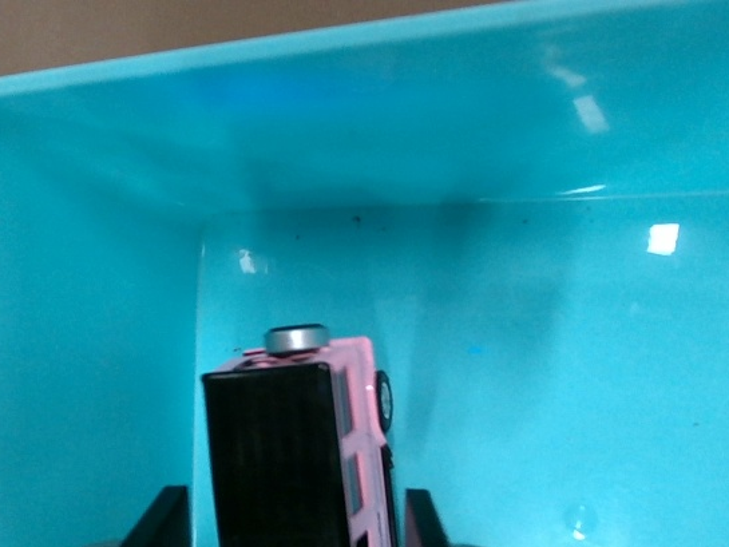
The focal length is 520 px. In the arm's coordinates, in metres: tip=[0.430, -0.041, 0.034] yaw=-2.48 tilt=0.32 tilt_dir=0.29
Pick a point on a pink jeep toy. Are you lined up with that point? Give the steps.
Pink jeep toy: at (304, 482)
Going straight down, the gripper lands at: (299, 511)
Error right in the image ~ 0.010 m
Error up in the image ~ 0.016 m
Image right, in the arm's axes = (cos(yaw), sin(yaw)) = (cos(-2.48), sin(-2.48)) = (-0.789, -0.614)
Image up, in the arm's axes = (-sin(yaw), cos(yaw)) = (0.614, -0.789)
Move = error right * image right + error up * image up = 0.010 * (-0.789, -0.614) + 0.016 * (0.614, -0.789) = (0.002, -0.019) m
Goal = tip + move = (0.430, -0.041) + (0.002, -0.019) = (0.432, -0.060) m
Length of the move = sqrt(0.002**2 + (-0.019)**2) = 0.019 m
Lined up (within 0.02 m)? 0.019 < 0.02, so yes
